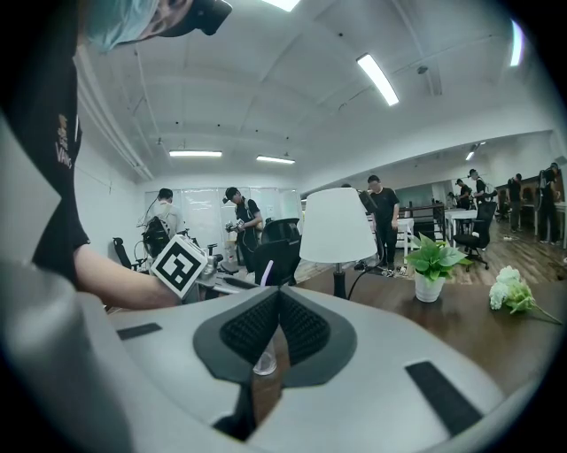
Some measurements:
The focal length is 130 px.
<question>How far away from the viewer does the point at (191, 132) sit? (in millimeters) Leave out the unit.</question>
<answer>2656</answer>
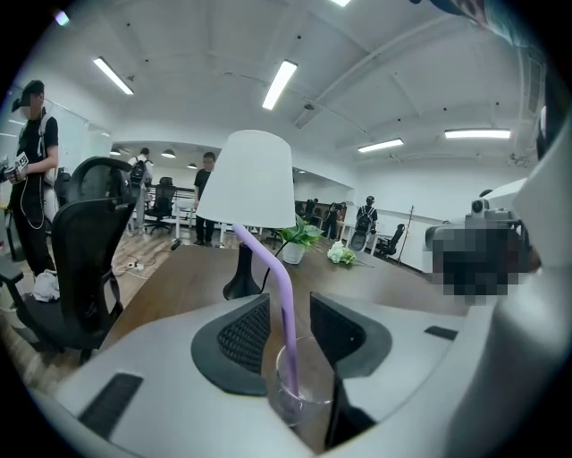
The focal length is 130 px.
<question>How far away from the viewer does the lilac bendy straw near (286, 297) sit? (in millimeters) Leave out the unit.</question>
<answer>88</answer>
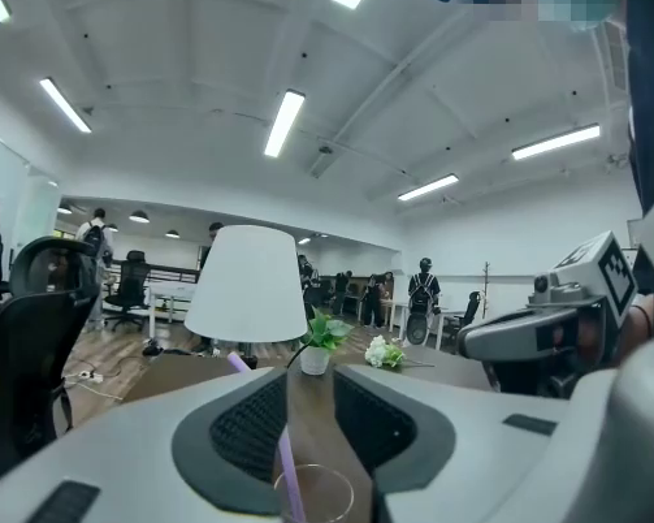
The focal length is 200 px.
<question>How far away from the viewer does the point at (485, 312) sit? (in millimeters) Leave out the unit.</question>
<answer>3322</answer>
